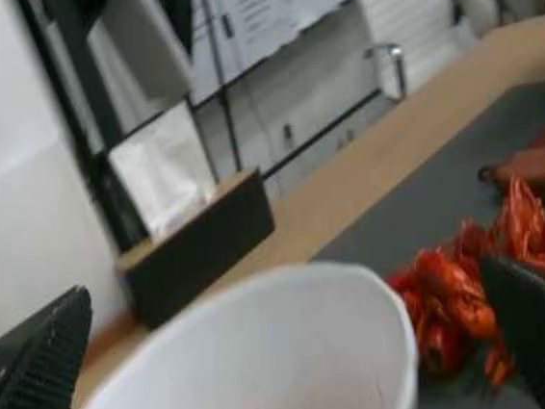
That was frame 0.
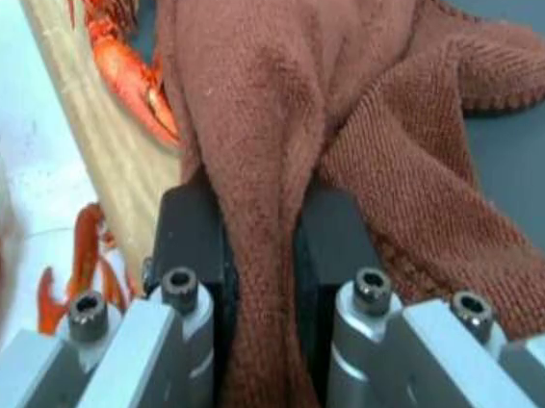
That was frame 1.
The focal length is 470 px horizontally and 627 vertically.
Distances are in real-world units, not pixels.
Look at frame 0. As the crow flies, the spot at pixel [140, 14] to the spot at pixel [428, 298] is 1.14 metres.
